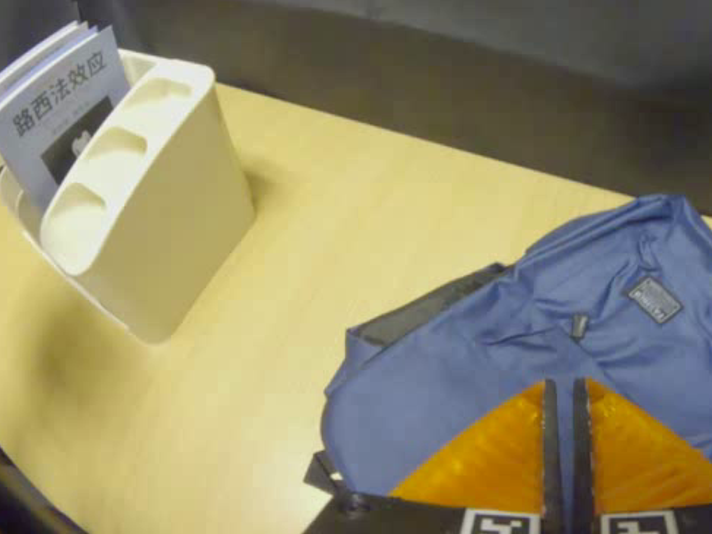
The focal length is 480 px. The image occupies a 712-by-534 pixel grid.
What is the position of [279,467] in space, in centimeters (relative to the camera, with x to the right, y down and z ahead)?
(-7.6, 17.4, 34.8)

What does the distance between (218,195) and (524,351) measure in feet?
1.004

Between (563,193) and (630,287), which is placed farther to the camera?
(563,193)

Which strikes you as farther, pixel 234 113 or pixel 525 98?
pixel 234 113

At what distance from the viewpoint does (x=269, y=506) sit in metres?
0.329

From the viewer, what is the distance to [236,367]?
1.333 feet

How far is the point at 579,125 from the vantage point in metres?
0.398

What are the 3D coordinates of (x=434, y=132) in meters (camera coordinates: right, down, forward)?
(0.085, -0.174, 0.527)

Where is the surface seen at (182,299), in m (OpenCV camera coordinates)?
(-0.171, 0.037, 0.437)

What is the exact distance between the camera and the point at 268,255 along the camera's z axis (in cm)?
47.5

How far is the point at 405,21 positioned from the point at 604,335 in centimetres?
36.8

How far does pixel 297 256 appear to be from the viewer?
46.9 cm

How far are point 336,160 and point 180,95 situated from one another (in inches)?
8.48

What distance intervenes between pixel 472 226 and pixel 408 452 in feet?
0.856

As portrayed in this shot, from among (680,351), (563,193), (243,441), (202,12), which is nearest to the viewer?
(680,351)

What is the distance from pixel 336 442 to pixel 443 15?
16.13 inches

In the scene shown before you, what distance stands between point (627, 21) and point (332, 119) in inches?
15.45

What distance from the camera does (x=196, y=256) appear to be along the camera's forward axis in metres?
0.438

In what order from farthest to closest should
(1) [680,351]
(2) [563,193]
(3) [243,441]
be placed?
1. (2) [563,193]
2. (3) [243,441]
3. (1) [680,351]

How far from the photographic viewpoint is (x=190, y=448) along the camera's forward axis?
36.8 centimetres

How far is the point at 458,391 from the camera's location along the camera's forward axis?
1.062 feet

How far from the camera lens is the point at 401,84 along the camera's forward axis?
1.586 ft

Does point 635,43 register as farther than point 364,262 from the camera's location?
No
